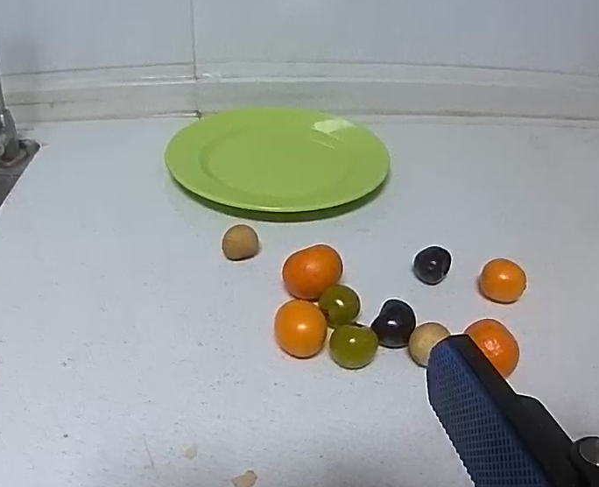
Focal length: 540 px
[INFO] distance from camera to the surface at <152, 2>: 56.3 centimetres.
[INFO] depth of the surface at <211, 410>: 29.4 centimetres.
[INFO] the surface at <302, 203> depth (from camera): 45.1 centimetres.
